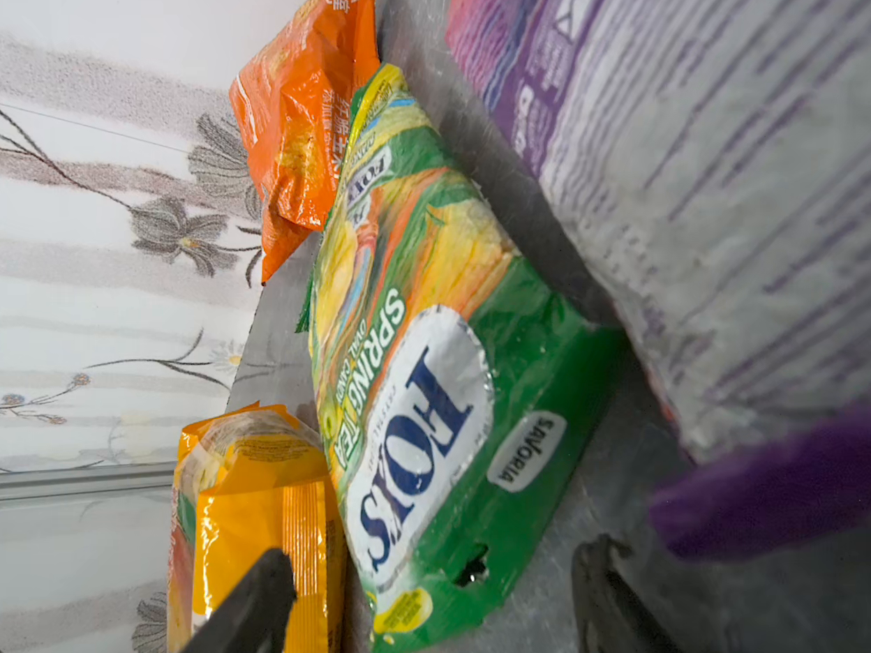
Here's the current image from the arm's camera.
If a horizontal line sweeps up the photo from its bottom edge, which would it touch first, the green Spring Tea snack packet at [462, 372] or the yellow mango packet at [252, 480]?
1) the green Spring Tea snack packet
2) the yellow mango packet
2)
If a cover slid in from the right edge of the image, would the yellow mango packet at [252, 480] be hidden after or before the green Spring Tea snack packet at [462, 372]?
1) after
2) before
1)
After the green Spring Tea snack packet at [462, 372] and the yellow mango packet at [252, 480] trade places, the yellow mango packet at [252, 480] ends up on which side of where it started in the image, right or left?
1) right
2) left
1)
Does the yellow mango packet at [252, 480] fall short of being as close to the camera as the green Spring Tea snack packet at [462, 372]?
1) no
2) yes
2)
Treating the image as a 2D array with row 0 at the bottom, is the green Spring Tea snack packet at [462, 372] in a higher-numbered row than the yellow mango packet at [252, 480]?
1) no
2) yes
2)
